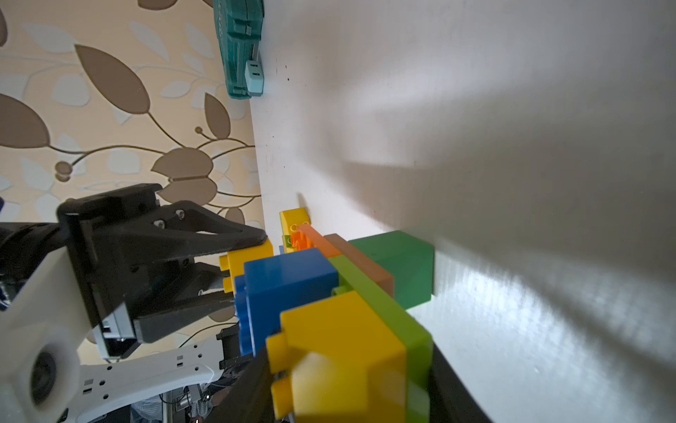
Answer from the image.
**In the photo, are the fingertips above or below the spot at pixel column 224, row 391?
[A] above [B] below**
A

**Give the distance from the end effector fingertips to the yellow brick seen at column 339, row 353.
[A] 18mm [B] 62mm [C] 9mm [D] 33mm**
D

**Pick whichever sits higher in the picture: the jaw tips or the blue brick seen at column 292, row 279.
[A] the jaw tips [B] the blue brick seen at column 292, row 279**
B

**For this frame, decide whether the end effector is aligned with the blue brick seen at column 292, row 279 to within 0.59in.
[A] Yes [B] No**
B

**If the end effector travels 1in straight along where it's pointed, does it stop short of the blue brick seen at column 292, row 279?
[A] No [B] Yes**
A

